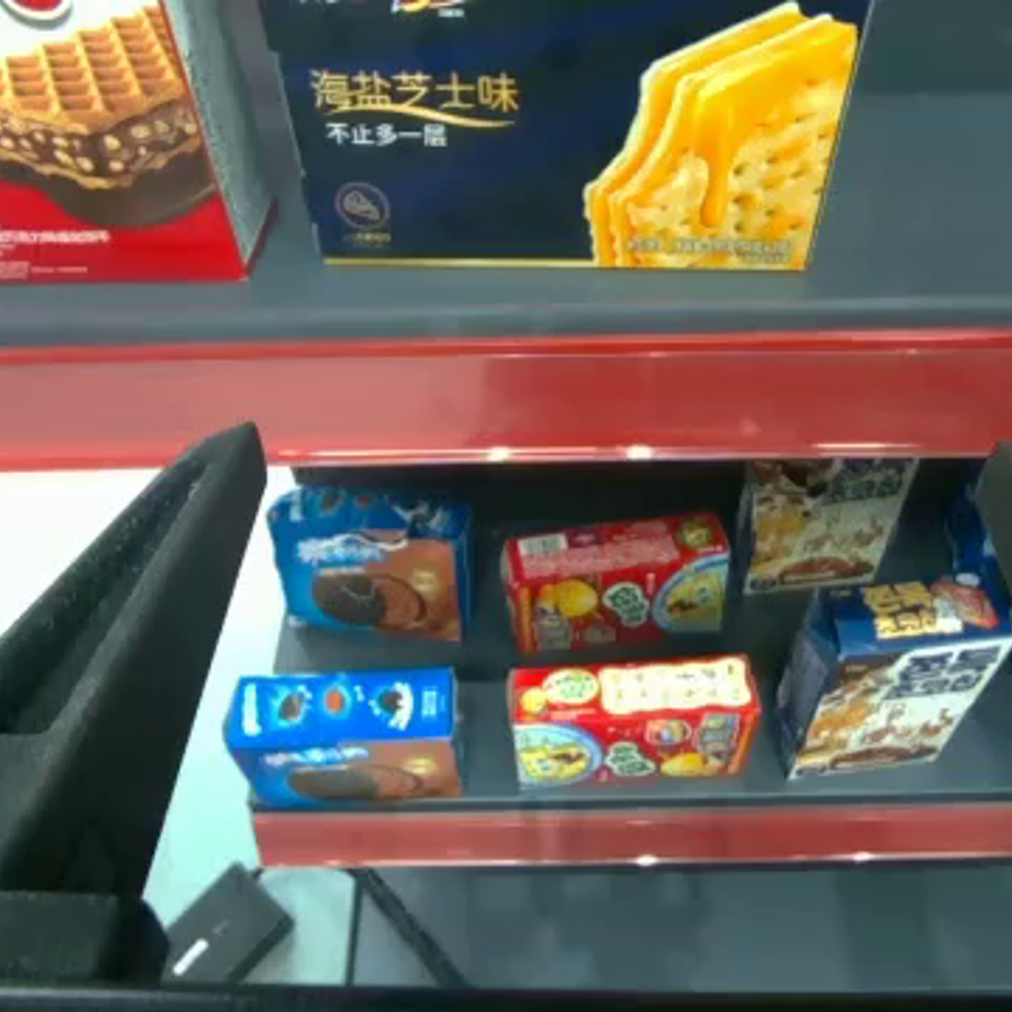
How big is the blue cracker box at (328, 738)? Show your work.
True size ~ 13.2 cm
Endpoints: (226, 743), (453, 733)
Apparent size = sqrt((453 - 226)**2 + (743 - 733)**2) = 227 px
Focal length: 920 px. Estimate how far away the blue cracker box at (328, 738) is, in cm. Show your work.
Distance from the camera = focal length * true size / apparent size = 920 * 13.2 / 227 = 53.5 cm
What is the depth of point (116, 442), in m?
0.307
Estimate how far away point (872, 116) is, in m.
0.360
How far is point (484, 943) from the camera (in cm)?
87.0
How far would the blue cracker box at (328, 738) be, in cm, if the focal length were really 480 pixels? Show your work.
Distance from the camera = focal length * true size / apparent size = 480 * 13.2 / 227 = 27.9 cm
